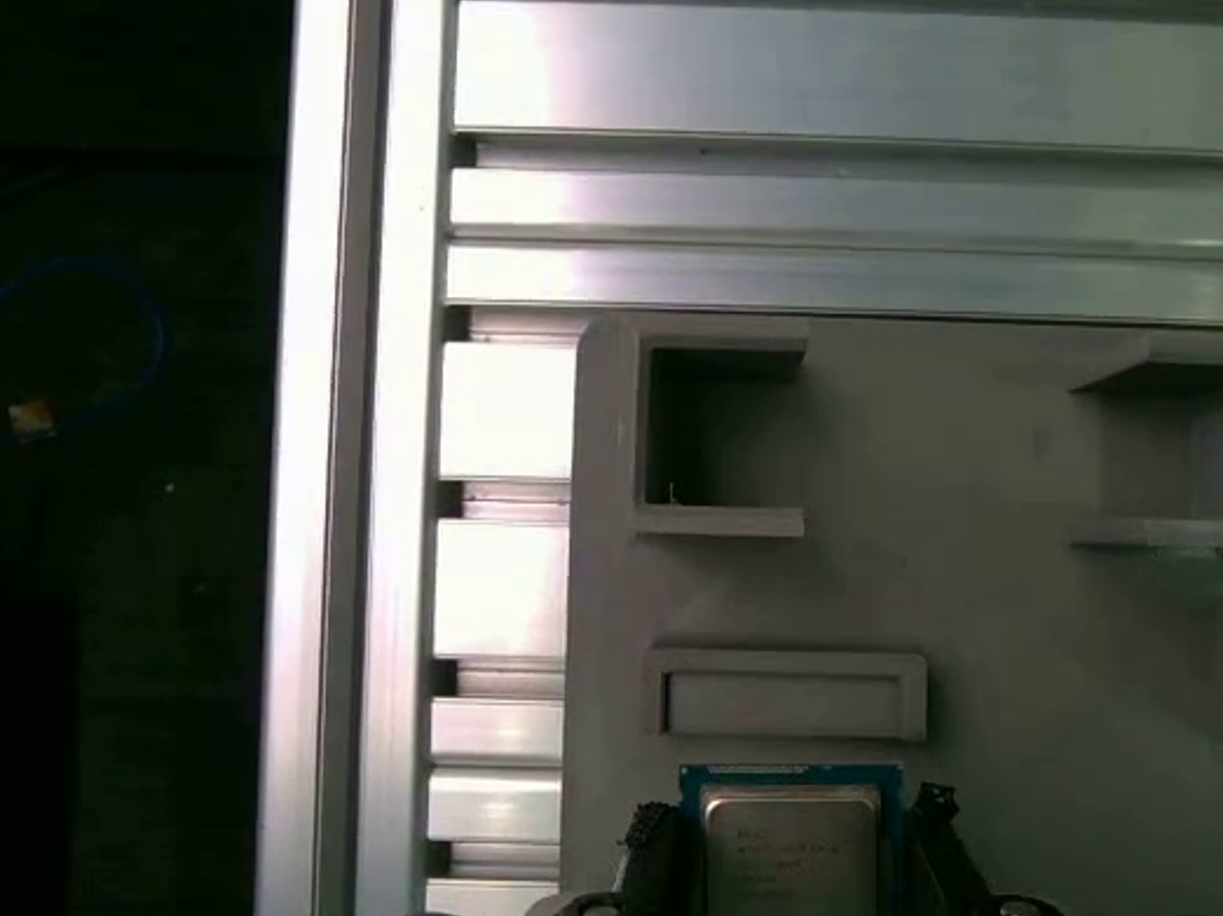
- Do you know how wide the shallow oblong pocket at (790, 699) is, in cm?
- The width of the shallow oblong pocket at (790, 699) is 1.8 cm.
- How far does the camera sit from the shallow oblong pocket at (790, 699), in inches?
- The shallow oblong pocket at (790, 699) has a depth from the camera of 7.6 in.
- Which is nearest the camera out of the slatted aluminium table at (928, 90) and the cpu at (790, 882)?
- Out of the slatted aluminium table at (928, 90) and the cpu at (790, 882), closest to the camera is the cpu.
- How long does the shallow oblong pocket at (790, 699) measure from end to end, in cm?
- The true length of the shallow oblong pocket at (790, 699), not its pixel size, is 5.7 cm.
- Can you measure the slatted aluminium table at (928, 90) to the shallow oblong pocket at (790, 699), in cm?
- distance from the slatted aluminium table at (928, 90) to the shallow oblong pocket at (790, 699) is roughly 14.2 cm
